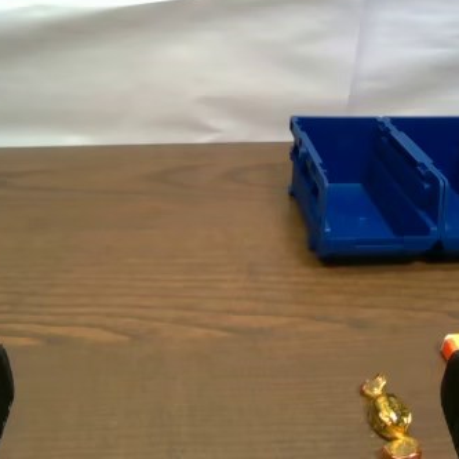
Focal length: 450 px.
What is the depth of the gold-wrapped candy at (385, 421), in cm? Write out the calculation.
Real size ~ 2.4 cm
Edges: (372, 428), (409, 410)
Size in pixels = sqrt((409 - 372)**2 + (428 - 410)**2) = 41 px
Distance from the camera = focal length * real size / size in pixels = 450 * 2.4 / 41 = 26.3 cm
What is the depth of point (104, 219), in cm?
45.3
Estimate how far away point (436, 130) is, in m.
0.478
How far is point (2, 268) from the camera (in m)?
0.387
